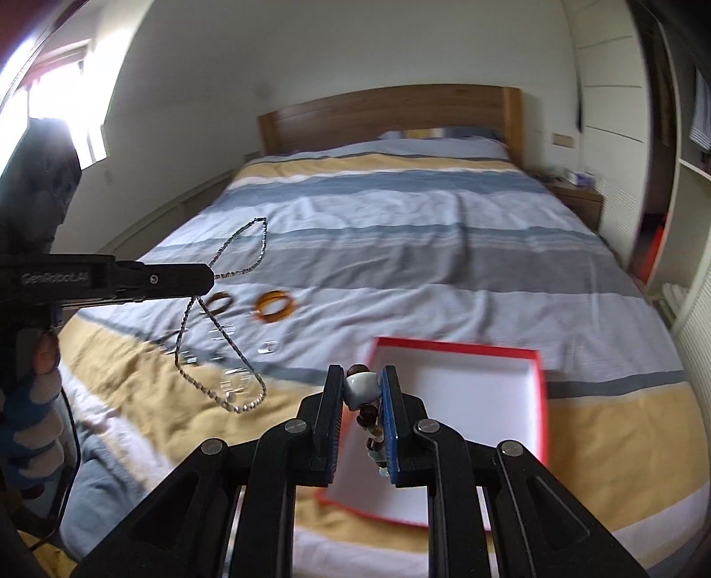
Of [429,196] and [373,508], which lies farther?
[429,196]

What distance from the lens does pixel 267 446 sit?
0.220 feet

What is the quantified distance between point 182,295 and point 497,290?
1.426ft

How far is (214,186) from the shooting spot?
1892mm

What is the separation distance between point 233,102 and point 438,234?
7.076 feet

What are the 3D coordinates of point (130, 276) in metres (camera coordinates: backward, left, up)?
(-0.090, 0.103, 0.012)

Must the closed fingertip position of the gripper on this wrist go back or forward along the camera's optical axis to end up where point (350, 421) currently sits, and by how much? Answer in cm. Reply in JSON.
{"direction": "forward", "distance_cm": 14.1}

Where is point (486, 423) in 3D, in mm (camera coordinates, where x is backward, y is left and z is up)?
(-260, -137, -133)

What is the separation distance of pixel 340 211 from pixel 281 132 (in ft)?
4.673

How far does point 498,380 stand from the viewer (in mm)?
295

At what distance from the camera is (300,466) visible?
0.065m

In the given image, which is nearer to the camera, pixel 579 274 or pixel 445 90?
pixel 579 274

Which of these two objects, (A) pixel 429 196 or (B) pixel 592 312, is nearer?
(B) pixel 592 312

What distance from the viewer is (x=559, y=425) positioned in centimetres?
22.4

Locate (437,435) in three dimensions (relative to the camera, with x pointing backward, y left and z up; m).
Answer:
(-0.073, -0.023, -0.040)

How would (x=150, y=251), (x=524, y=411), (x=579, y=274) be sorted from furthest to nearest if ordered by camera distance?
1. (x=150, y=251)
2. (x=579, y=274)
3. (x=524, y=411)

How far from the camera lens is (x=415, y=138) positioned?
142.9cm

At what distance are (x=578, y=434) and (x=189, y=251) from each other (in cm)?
106.8

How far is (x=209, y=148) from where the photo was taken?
1.731m

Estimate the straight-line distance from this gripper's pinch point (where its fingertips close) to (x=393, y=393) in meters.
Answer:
0.034

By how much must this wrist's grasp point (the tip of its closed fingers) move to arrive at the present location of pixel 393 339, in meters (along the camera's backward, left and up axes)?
(-0.203, -0.037, -0.009)

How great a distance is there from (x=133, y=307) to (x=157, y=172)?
141.1 cm

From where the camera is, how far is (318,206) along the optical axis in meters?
0.895

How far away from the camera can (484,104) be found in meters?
1.248

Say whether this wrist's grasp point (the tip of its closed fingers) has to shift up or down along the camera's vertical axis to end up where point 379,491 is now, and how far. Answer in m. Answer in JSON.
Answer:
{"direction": "down", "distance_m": 0.152}

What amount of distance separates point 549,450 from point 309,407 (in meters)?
0.273

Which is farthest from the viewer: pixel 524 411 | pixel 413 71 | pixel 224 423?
pixel 413 71
